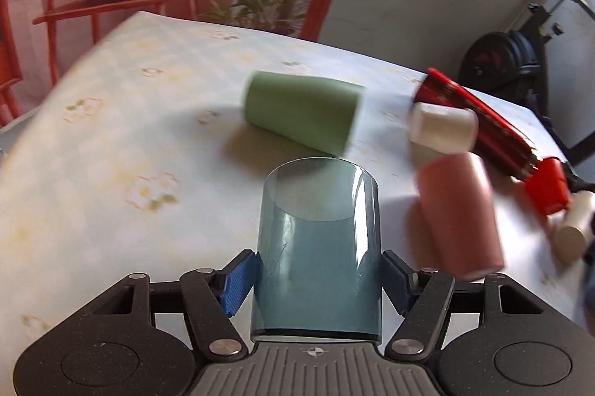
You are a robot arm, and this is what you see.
- How wide is the matte green cup at (311, 111) where the fingers would close on it (centimeters)? Leave out the unit.
= 6
- depth of the matte green cup at (311, 111)
(in centimeters) Leave out the unit.
= 26
- Depth to the exercise bike at (504, 65), please. (in centimeters) Leave out the unit.
= 106
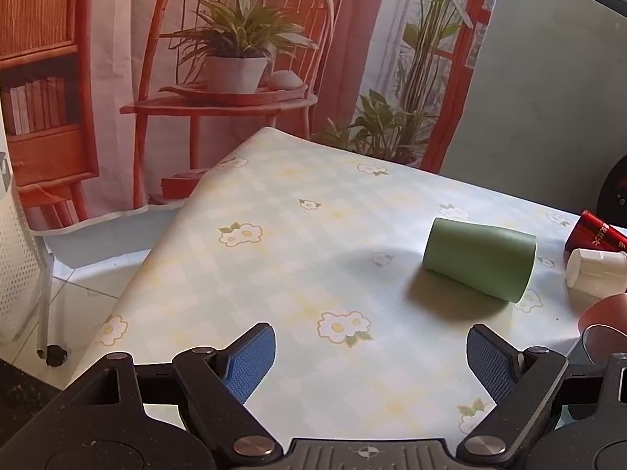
- depth of the matte green cup at (491, 260)
(in centimeters) Leave out the unit.
= 35
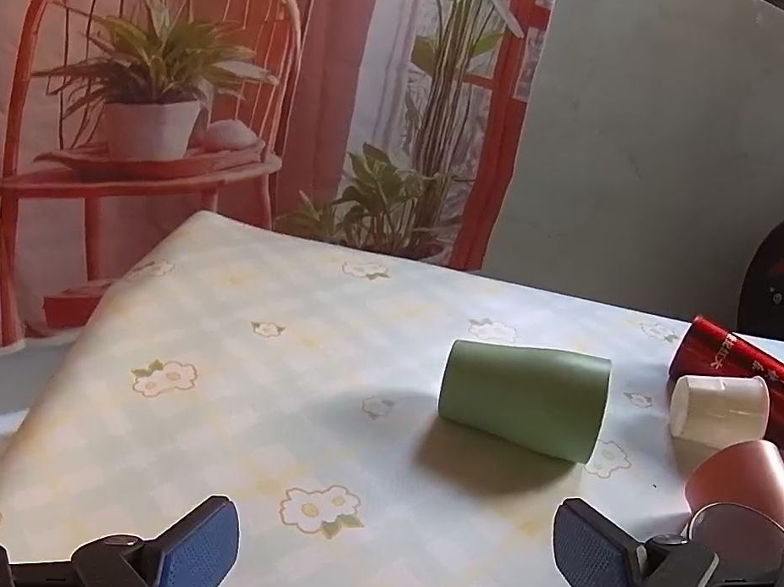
- depth of the matte green cup at (543, 399)
(in centimeters) Leave out the unit.
= 38
